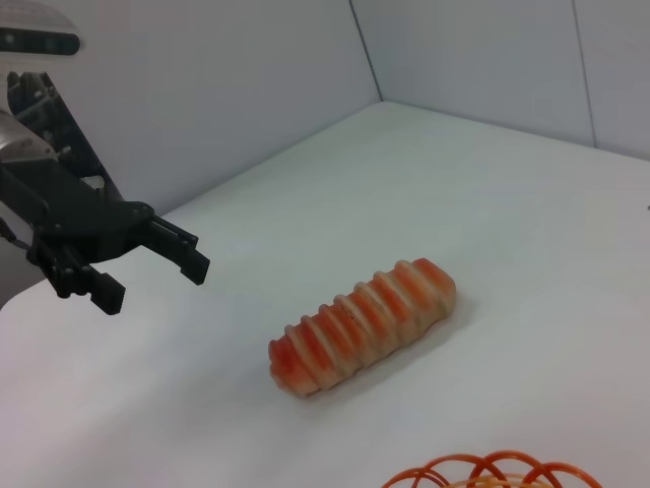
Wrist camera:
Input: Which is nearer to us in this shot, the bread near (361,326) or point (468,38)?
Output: The bread near (361,326).
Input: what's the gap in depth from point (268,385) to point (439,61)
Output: Approximately 27.8 centimetres.
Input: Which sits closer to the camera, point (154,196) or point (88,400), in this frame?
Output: Point (88,400).
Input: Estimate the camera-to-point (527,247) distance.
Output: Approximately 48.6 centimetres.
